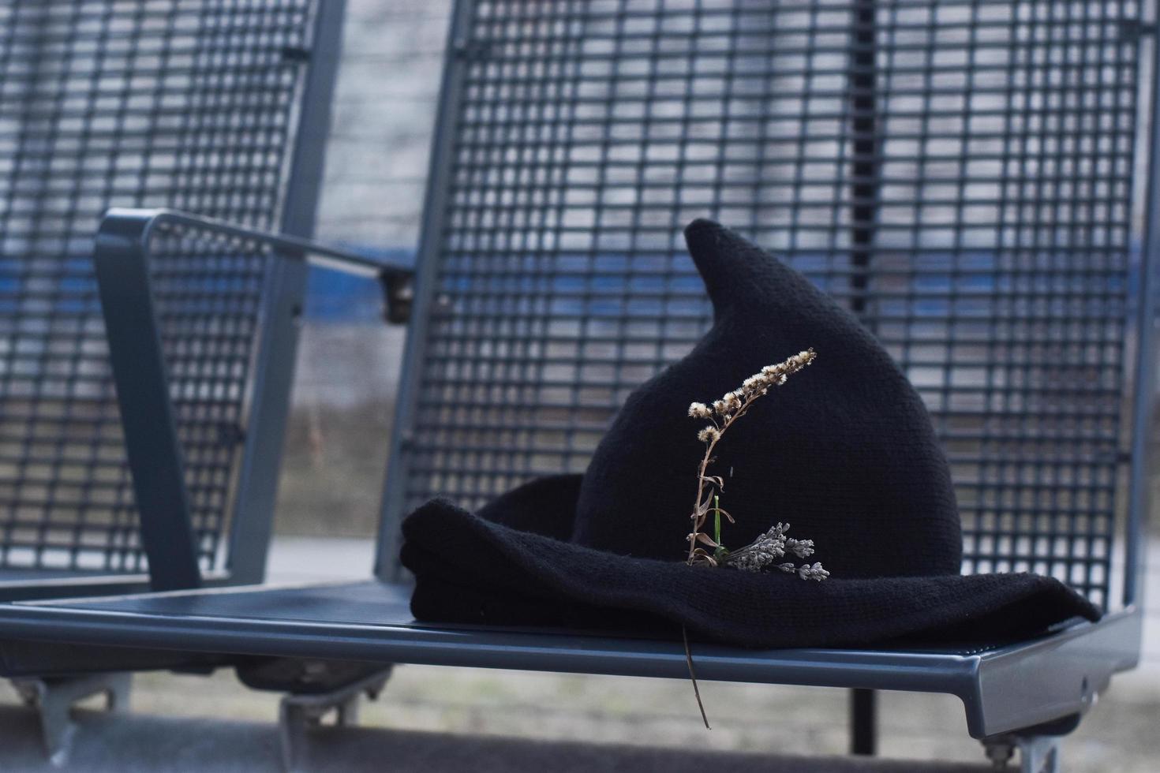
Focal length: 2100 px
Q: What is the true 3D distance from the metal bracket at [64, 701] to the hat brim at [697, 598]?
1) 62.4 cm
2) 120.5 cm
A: 1) 62.4 cm
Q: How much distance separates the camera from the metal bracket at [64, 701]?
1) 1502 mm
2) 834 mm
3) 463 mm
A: 1) 1502 mm
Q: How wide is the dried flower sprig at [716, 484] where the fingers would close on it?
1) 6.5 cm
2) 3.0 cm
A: 1) 6.5 cm
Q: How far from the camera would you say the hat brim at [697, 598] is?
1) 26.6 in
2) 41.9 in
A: 2) 41.9 in
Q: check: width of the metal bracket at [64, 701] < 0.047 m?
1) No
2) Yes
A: 1) No
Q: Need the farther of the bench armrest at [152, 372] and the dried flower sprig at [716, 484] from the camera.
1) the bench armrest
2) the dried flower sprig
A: 1) the bench armrest
